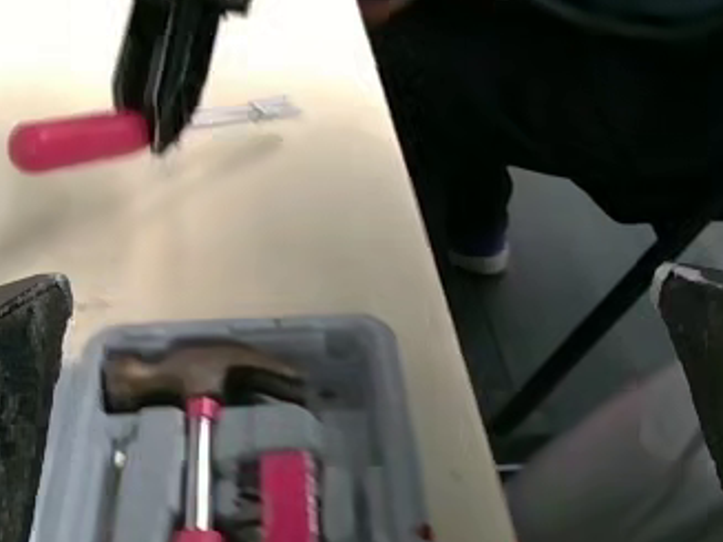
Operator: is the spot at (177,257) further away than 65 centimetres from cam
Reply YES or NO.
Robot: NO
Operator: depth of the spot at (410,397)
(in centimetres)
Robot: ~33.1 centimetres
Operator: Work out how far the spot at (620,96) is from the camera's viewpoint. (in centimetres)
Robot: ~86.6 centimetres
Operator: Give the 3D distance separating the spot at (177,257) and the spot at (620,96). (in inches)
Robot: ~23.8 inches
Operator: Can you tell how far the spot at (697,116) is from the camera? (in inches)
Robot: ~34.2 inches
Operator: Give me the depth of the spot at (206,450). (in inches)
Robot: ~11.3 inches
